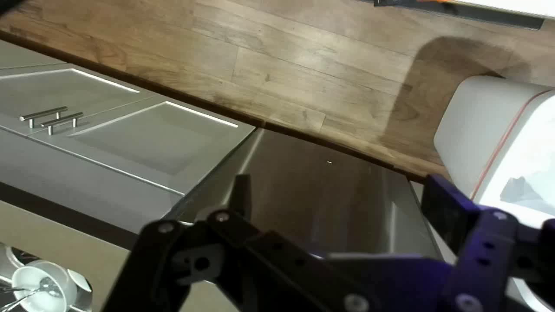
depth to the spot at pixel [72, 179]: 26.1 in
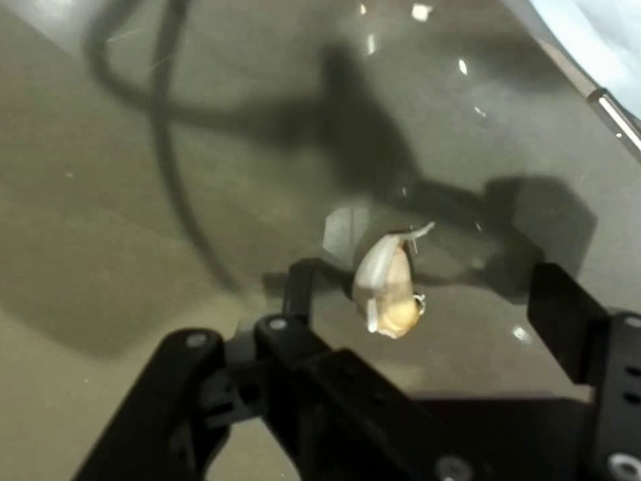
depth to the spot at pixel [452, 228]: 6.2 in
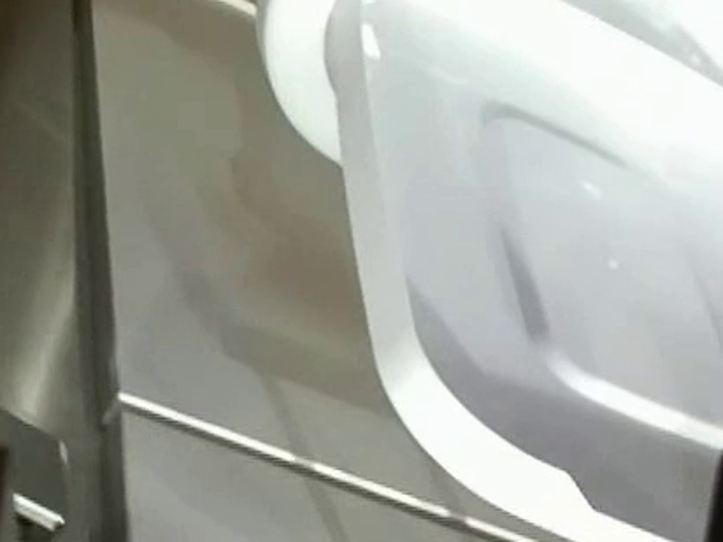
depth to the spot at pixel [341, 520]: 20.5 in
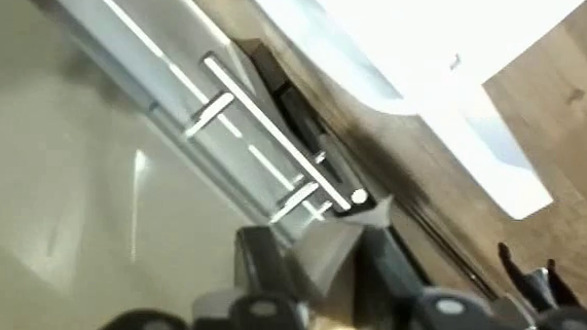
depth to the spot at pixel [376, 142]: 53.9 in
